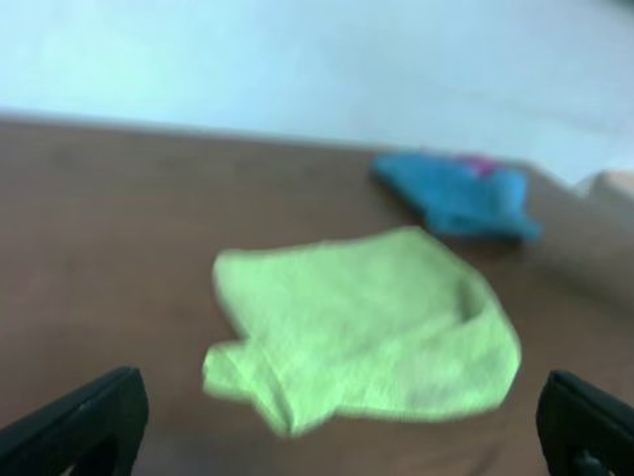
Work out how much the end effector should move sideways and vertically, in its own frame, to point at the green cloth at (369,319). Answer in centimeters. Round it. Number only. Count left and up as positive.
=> -3, -19
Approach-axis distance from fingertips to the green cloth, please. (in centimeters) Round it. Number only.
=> 28
